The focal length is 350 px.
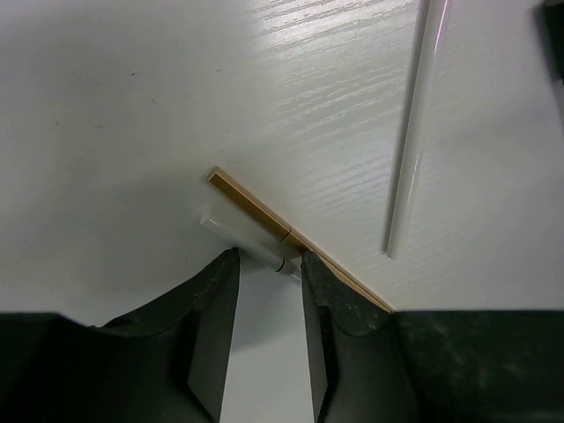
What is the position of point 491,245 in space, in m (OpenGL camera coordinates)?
(0.103, -0.017, -0.172)

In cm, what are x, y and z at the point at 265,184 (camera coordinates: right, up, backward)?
(-0.8, 1.1, -13.8)

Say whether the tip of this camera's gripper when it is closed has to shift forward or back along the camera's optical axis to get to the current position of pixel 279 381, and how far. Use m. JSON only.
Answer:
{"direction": "forward", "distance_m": 0.038}

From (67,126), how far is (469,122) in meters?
0.153

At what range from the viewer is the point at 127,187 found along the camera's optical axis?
0.129m

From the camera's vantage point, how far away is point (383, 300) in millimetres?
175

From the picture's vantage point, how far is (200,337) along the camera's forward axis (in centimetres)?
8.8

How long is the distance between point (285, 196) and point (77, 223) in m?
0.081

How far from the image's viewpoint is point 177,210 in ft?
0.448

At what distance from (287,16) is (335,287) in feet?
0.294

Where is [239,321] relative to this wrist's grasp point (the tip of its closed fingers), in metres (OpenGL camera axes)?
(-0.015, -0.034, -0.016)

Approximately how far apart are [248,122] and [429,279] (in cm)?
12.0

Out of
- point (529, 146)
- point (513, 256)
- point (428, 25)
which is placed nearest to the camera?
point (428, 25)

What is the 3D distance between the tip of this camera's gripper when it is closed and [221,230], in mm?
23

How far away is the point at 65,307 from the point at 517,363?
16.5cm

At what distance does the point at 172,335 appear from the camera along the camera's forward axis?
0.218 ft

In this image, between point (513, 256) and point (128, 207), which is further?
point (513, 256)

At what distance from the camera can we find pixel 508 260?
0.178 metres

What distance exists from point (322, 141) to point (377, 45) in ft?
0.128

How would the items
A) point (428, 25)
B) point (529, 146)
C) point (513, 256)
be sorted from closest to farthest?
point (428, 25) < point (529, 146) < point (513, 256)

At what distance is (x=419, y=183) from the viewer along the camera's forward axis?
0.150 meters

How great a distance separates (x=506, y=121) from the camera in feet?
0.475

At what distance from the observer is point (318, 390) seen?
85mm

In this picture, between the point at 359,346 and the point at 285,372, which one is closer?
the point at 359,346

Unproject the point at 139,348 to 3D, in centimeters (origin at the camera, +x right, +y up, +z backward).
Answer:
(-2.2, -2.1, -5.2)

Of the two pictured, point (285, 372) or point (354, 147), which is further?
point (285, 372)

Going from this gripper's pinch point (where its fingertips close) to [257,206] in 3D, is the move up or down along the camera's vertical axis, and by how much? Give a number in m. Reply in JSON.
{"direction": "up", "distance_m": 0.021}
